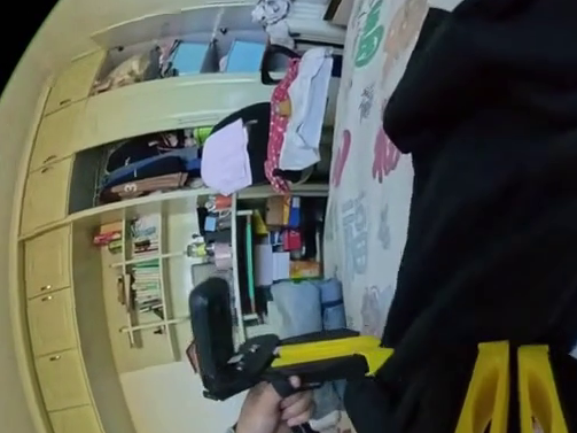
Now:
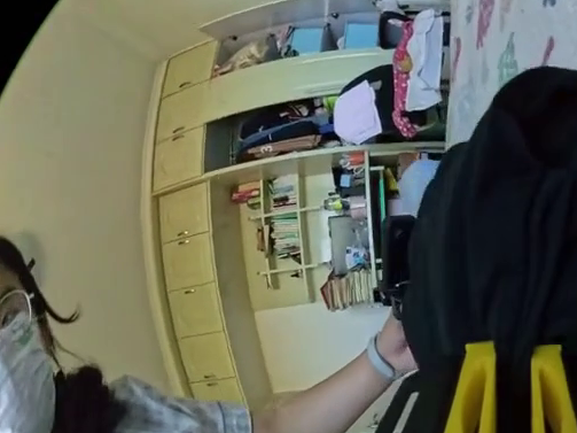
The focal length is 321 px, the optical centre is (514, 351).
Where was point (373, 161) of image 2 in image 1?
[241, 204]
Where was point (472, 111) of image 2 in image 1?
[361, 253]
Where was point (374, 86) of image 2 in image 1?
[248, 125]
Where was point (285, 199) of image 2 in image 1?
[146, 243]
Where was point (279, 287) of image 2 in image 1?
[142, 346]
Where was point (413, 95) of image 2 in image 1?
[289, 152]
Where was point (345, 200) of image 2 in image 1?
[210, 247]
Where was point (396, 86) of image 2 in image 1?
[271, 130]
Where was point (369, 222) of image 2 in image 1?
[235, 272]
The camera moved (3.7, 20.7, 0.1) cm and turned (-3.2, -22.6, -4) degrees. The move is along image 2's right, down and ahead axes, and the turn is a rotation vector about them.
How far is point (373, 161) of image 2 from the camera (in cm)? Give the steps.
In image 1: (241, 204)
Lens distortion: too large to triangulate
Estimated depth ≈ 171.4 cm
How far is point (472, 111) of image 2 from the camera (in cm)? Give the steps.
In image 1: (361, 253)
Lens distortion: too large to triangulate
Estimated depth ≈ 40.8 cm
